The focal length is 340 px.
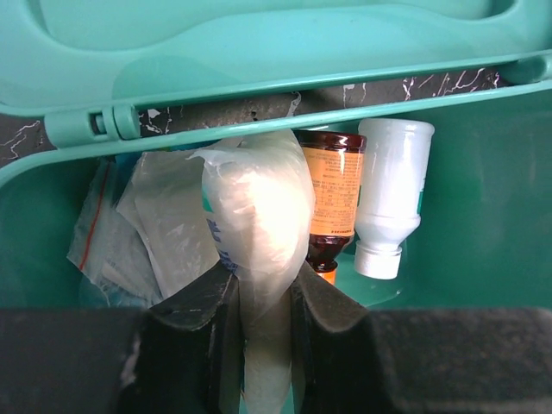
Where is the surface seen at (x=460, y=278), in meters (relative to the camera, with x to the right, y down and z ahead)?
(0.121, 0.044, 0.213)

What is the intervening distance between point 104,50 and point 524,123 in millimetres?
172

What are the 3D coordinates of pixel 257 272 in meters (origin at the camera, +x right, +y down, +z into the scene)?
(-0.004, 0.019, 0.099)

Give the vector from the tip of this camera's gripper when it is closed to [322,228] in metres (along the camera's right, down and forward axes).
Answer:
(0.031, -0.008, 0.041)

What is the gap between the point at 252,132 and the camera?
9.0 cm

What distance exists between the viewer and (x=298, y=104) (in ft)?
0.712

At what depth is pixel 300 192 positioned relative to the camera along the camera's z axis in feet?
0.362

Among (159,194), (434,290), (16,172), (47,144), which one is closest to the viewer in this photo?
(16,172)

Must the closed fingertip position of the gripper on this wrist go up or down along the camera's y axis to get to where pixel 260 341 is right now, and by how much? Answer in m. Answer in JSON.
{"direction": "down", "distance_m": 0.024}

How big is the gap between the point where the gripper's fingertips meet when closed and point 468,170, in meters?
0.128

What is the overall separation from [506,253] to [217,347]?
0.176 metres

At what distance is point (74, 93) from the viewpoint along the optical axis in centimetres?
8.8

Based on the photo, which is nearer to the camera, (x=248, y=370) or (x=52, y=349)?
(x=52, y=349)

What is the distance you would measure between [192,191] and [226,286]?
0.055 meters

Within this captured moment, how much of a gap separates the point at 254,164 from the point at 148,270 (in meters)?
0.077

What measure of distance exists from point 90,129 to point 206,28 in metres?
0.049

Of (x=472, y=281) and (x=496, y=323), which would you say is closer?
(x=496, y=323)

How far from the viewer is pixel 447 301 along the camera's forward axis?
0.751 ft

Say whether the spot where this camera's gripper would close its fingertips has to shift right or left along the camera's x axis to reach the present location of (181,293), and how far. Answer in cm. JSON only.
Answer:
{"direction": "left", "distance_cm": 2.2}

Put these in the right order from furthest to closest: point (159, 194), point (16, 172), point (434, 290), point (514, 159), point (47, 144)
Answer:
point (434, 290)
point (47, 144)
point (514, 159)
point (159, 194)
point (16, 172)

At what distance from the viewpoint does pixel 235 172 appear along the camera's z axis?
92mm

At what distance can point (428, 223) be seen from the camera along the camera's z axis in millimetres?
232

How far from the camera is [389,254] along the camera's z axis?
21.5 centimetres

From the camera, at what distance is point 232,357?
8.9cm

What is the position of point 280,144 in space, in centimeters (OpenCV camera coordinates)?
(0.4, -2.4, 12.4)

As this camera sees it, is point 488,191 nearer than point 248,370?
No

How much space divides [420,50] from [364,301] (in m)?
0.197
